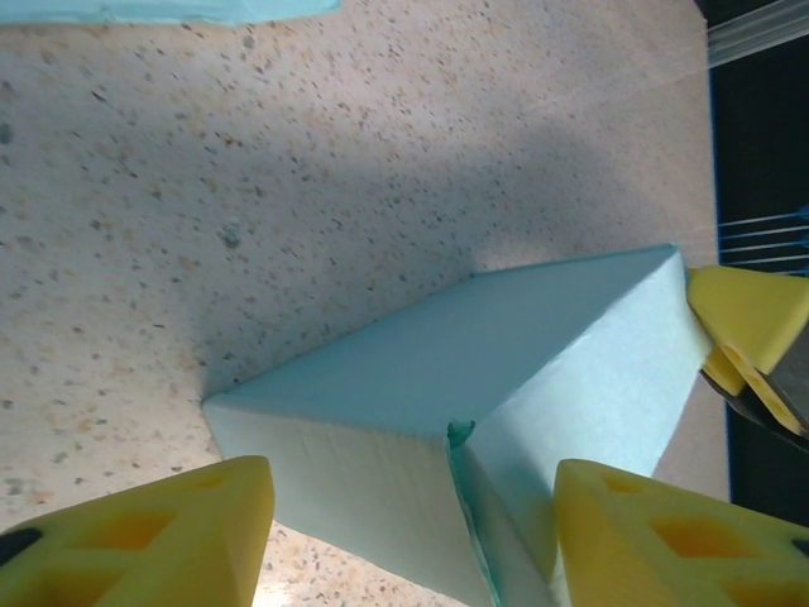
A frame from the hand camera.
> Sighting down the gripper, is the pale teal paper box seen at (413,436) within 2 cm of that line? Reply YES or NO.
YES
